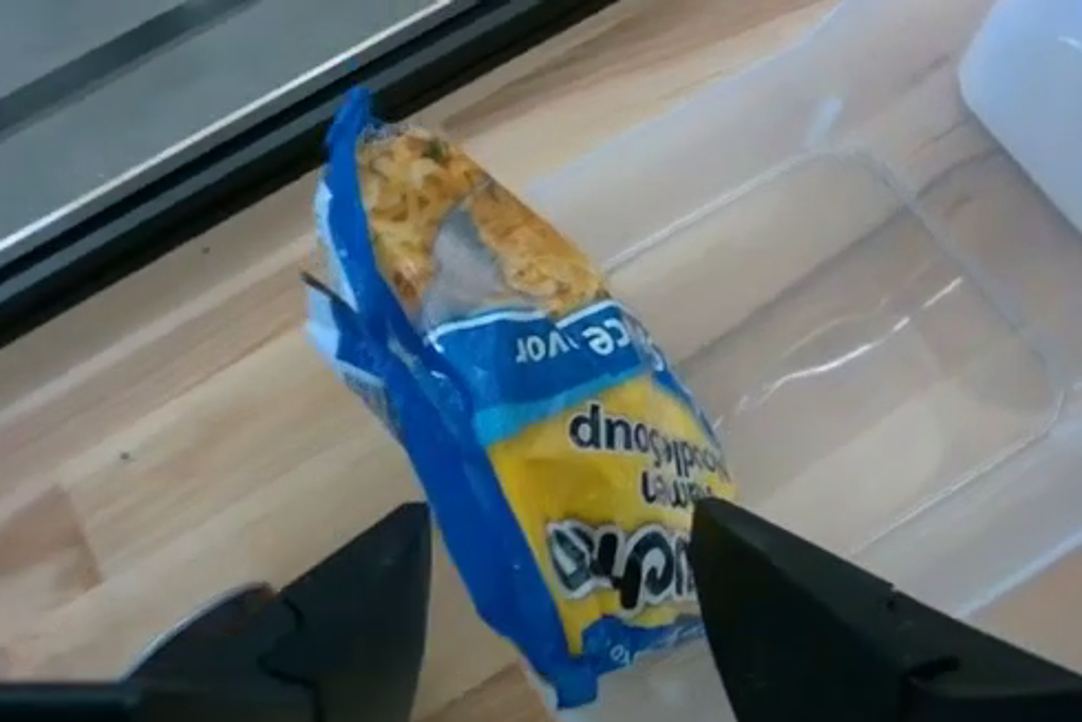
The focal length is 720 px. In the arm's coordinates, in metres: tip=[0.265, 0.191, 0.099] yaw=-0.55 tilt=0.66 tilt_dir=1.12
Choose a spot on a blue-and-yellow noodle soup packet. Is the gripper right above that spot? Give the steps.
Blue-and-yellow noodle soup packet: at (537, 486)
Spot straight below the gripper: (564, 538)
Error right in the picture ≈ -0.004 m
Error up in the picture ≈ 0.009 m
Picture right, in the arm's axes = (cos(yaw), sin(yaw)) = (cos(-0.55), sin(-0.55)) = (0.853, -0.523)
Picture up, in the arm's axes = (-sin(yaw), cos(yaw)) = (0.523, 0.853)
Move = error right * picture right + error up * picture up = -0.004 * (0.853, -0.523) + 0.009 * (0.523, 0.853) = (0.001, 0.010) m
New position = tip + move = (0.265, 0.191) + (0.001, 0.010) = (0.266, 0.201) m
Length of the move = sqrt(0.001^2 + 0.010^2) = 0.010 m
Lined up (within 0.02 m)? 0.010 < 0.02, so yes
